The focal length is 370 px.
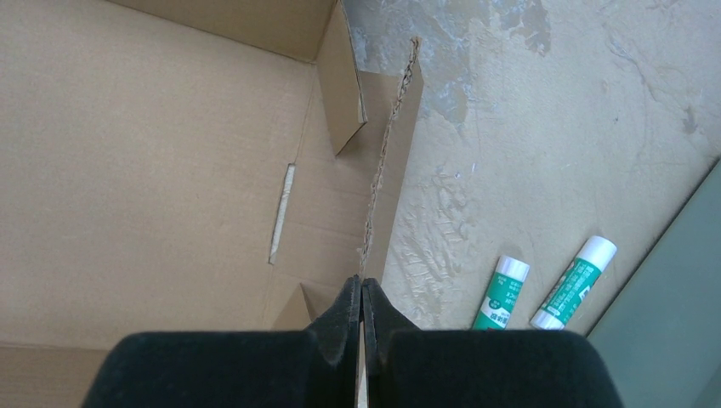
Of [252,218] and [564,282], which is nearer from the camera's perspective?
[252,218]

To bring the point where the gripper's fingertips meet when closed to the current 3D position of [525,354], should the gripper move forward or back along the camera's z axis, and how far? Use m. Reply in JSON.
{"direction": "back", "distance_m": 0.116}

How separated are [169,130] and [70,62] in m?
0.054

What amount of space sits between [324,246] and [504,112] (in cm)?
15.3

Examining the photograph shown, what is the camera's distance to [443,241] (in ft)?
0.810

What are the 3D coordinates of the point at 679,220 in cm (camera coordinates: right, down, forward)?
(24.8, 0.9, 29.0)

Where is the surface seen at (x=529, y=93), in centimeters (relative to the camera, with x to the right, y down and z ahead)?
(11.3, -8.0, 25.7)

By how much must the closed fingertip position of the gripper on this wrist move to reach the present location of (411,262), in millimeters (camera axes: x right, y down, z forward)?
(31, 9, 94)

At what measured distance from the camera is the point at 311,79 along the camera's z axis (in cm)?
21.4

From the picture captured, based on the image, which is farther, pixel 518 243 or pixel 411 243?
pixel 518 243

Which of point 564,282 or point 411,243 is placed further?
point 564,282

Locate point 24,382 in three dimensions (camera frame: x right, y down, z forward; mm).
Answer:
(-152, 77, 162)

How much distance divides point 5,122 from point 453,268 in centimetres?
25.7

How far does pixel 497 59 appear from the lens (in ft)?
0.813

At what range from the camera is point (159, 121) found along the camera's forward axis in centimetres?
19.3

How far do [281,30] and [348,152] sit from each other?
73 mm

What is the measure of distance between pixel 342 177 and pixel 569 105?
0.585 ft

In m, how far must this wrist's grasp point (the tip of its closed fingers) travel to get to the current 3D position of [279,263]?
0.082

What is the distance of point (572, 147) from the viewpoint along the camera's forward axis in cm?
27.0

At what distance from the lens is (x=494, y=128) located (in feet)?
0.824

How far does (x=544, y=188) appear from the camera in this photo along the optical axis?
0.873 ft

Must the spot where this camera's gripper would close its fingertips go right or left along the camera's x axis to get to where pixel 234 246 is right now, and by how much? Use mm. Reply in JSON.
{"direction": "left", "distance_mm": 73}

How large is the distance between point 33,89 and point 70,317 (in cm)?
11.5

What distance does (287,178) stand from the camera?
0.213 meters

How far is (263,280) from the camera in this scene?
0.213 meters
